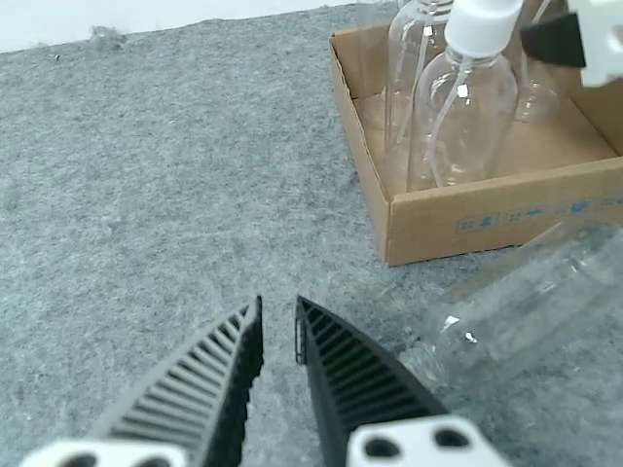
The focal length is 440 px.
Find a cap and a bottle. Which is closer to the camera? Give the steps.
Cap: pixel (481, 24), depth ≈ 16.9 cm
Bottle: pixel (465, 92), depth ≈ 19.4 cm
Compare the depths: 16.9 < 19.4
Closer: cap
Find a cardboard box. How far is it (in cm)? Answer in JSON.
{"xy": [559, 170], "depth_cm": 19.7}
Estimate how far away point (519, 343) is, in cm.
18.3
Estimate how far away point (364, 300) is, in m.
0.232
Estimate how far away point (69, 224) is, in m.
0.289
